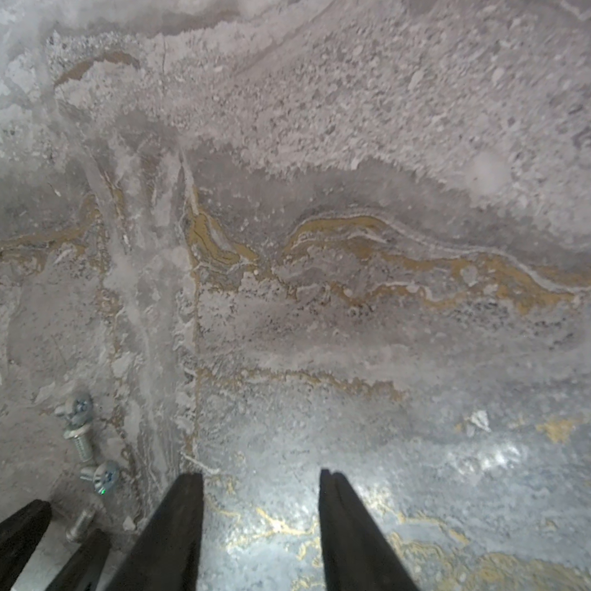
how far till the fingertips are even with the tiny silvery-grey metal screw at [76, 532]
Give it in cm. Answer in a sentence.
The fingertips would come level with the tiny silvery-grey metal screw at [76, 532] after a forward move of 3.9 centimetres.
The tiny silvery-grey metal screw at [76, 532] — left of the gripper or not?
Yes.
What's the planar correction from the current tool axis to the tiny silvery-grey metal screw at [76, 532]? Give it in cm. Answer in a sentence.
The sideways and vertical offset from the gripper's axis to the tiny silvery-grey metal screw at [76, 532] is 8.5 centimetres left and 8.2 centimetres down.
